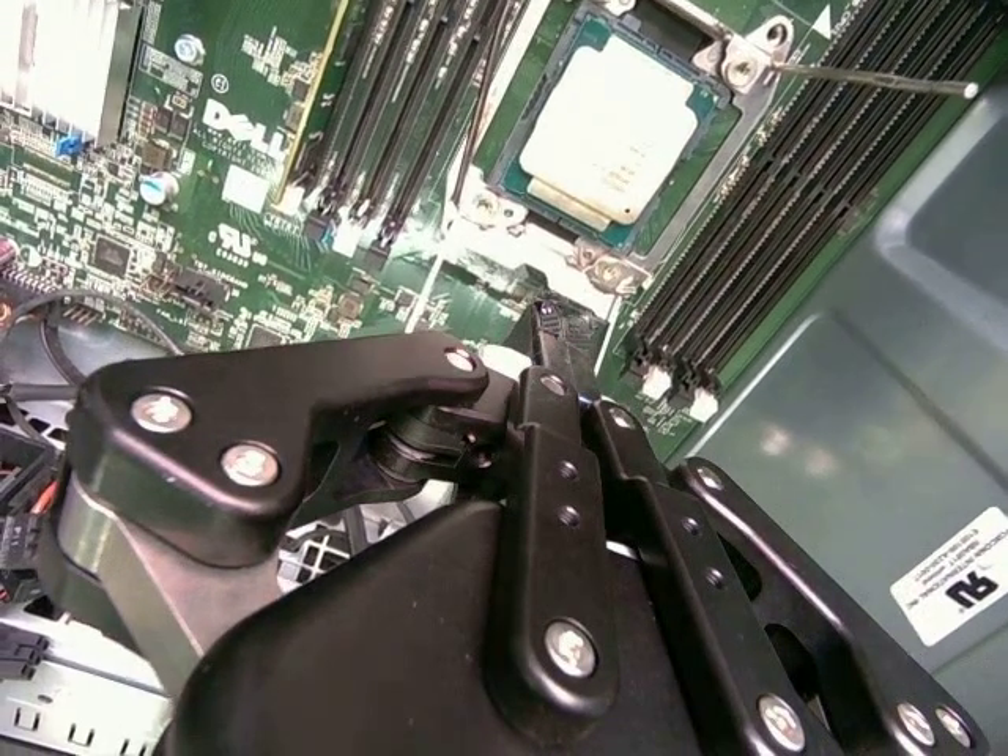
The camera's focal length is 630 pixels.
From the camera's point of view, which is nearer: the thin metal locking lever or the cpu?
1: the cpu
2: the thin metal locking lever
2
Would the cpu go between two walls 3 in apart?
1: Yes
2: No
1
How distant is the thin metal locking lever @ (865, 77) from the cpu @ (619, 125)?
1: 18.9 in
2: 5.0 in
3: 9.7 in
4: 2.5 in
4
